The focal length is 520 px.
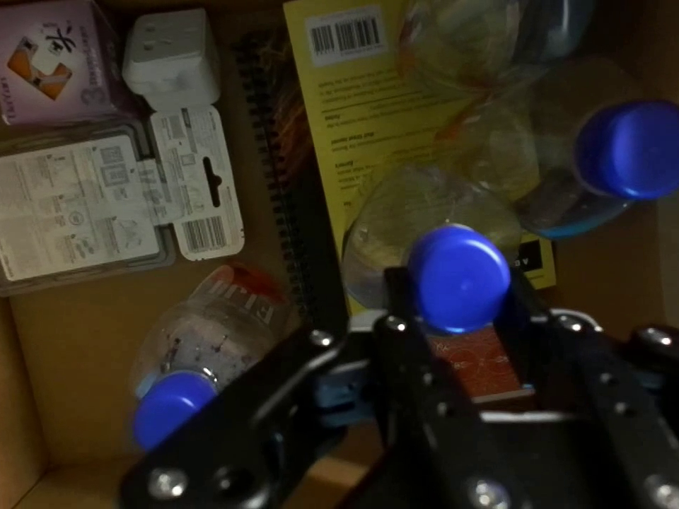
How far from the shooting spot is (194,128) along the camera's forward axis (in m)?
0.34

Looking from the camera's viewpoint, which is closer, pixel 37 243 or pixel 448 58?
pixel 448 58

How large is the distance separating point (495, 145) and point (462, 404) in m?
0.14

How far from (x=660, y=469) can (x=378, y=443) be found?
0.31 metres

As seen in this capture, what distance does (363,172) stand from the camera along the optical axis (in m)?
0.33

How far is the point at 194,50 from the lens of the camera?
0.995 ft

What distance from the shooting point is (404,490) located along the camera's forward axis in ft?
0.27

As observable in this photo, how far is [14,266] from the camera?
0.36m

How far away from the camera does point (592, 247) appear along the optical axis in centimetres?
27.0

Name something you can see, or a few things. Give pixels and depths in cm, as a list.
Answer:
- yellow booklet (353,134): 32.9 cm
- blister pack (64,206): 35.3 cm
- pink package (52,67): 29.8 cm
- blue cap (460,264): 15.1 cm

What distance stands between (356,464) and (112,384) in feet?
0.62

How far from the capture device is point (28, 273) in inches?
14.25

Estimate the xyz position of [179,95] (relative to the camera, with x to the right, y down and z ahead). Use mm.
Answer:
(-97, -97, 320)

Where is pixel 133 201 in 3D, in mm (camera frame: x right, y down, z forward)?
(-137, -36, 353)

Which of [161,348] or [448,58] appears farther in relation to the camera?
[161,348]

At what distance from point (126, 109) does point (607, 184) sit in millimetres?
275

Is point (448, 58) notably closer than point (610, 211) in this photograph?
No

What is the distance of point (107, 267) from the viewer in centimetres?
36.3
